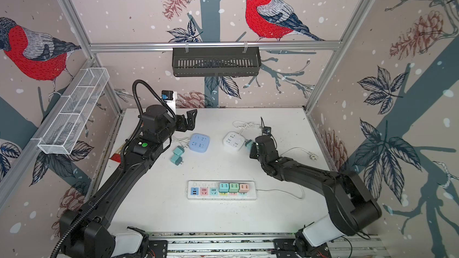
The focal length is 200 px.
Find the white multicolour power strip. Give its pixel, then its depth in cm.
(209, 190), 87.6 cm
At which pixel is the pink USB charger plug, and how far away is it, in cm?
(244, 188), 83.3 cm
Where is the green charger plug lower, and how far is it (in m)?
(233, 187), 0.834 m
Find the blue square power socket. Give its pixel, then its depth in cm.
(200, 142), 104.2 cm
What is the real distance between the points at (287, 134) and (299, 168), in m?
0.545
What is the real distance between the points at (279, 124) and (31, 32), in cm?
117.1
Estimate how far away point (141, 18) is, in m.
0.889
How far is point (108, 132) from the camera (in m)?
1.181
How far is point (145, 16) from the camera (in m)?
0.875
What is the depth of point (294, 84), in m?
1.150
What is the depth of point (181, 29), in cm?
91.9
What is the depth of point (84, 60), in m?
0.952
